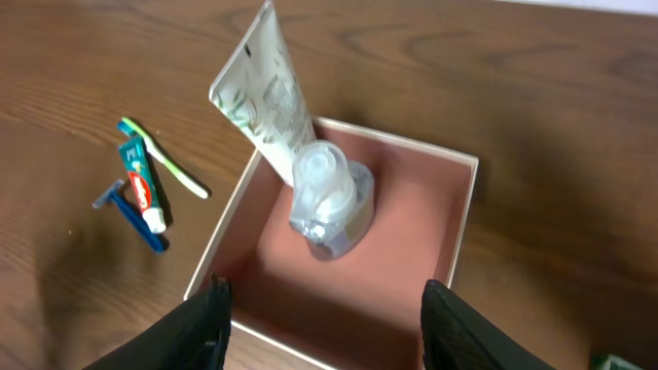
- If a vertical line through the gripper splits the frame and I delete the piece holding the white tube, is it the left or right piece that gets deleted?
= left
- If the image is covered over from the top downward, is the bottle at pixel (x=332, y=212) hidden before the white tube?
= no
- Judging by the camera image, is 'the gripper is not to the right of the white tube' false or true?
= false
